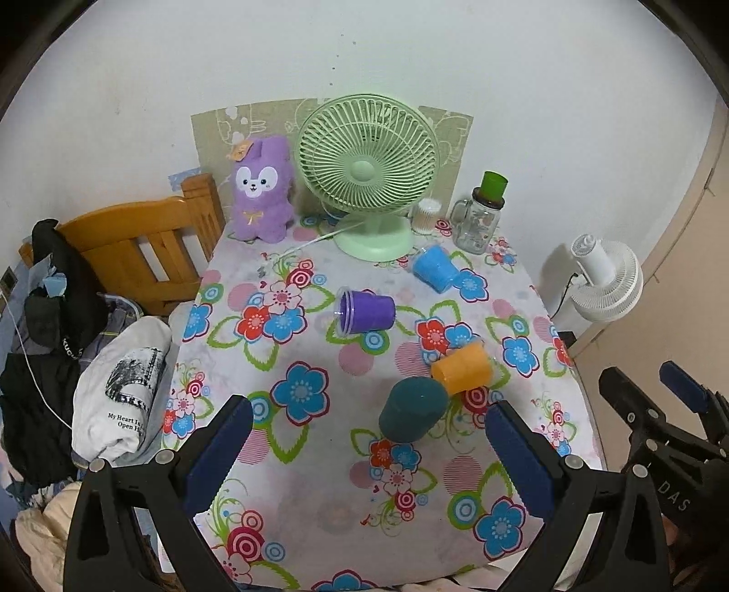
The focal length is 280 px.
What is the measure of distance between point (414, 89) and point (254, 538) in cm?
78.3

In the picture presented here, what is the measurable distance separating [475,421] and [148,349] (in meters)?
0.689

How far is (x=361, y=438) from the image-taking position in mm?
348

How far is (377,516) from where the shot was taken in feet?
0.938

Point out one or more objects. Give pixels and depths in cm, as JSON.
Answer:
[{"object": "dark teal cup", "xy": [413, 410], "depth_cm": 26.9}, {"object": "purple cup", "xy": [365, 312], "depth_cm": 39.9}, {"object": "counter", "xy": [319, 524], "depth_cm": 27.3}]

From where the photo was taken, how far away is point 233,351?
40.6cm

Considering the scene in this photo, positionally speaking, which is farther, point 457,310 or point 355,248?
point 355,248

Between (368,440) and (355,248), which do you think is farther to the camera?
(355,248)

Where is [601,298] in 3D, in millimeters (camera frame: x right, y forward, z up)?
(707, 625, 59)

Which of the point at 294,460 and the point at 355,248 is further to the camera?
the point at 355,248

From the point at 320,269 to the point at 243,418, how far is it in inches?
17.65

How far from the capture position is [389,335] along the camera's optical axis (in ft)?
1.475

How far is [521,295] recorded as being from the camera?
53.5cm

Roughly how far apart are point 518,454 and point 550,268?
3.366 feet

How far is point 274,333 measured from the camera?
43.4 cm

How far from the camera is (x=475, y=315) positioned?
48.8cm

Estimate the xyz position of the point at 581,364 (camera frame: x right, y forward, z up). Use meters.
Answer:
(1.214, 1.232, -0.266)

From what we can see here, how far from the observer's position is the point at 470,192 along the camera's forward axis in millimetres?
621
